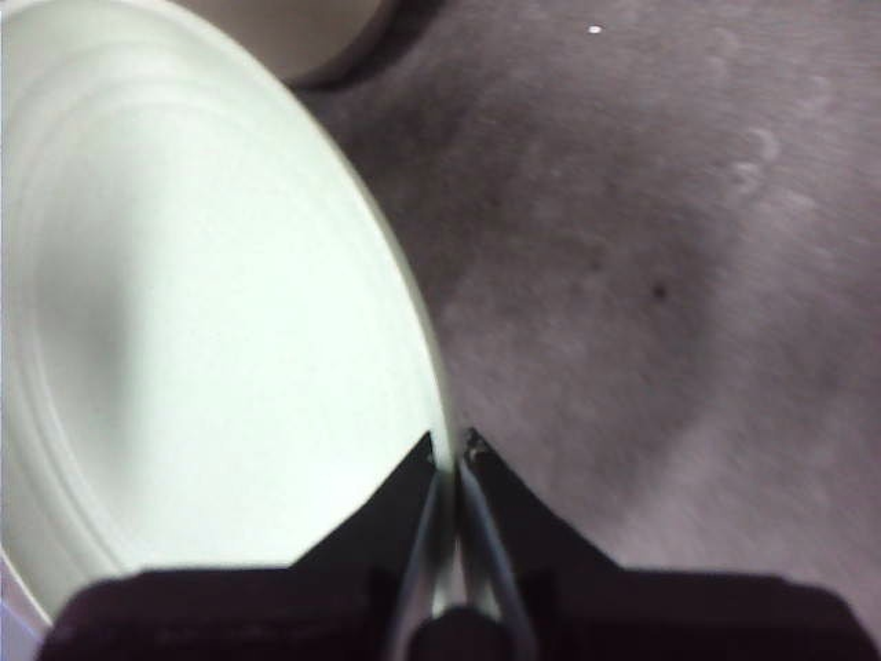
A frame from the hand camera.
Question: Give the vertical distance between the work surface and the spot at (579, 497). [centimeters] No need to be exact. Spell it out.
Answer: zero centimetres

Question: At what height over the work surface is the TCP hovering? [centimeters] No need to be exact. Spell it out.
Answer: nine centimetres

